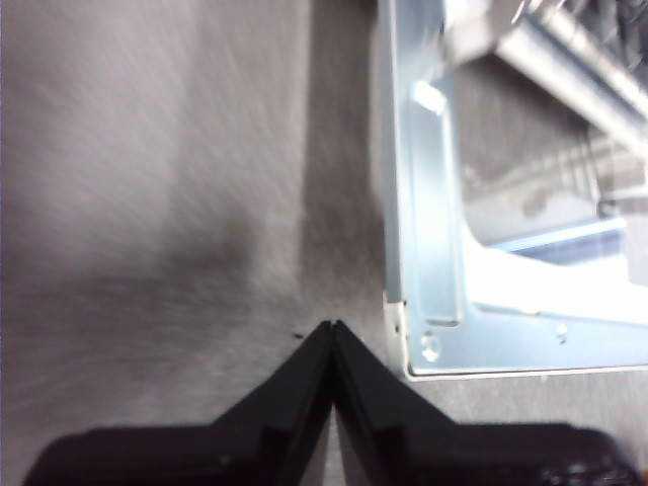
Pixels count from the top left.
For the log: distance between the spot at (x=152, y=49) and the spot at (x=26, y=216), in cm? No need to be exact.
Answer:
About 6 centimetres apart.
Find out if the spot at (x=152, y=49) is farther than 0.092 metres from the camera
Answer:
Yes.
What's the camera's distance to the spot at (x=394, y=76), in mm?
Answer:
Its depth is about 156 millimetres.
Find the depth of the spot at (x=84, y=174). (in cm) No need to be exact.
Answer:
That's 13 centimetres.
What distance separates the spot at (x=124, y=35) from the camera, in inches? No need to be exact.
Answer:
About 6 inches from the camera.
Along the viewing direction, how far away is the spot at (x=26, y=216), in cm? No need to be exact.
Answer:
Its depth is about 12 centimetres.
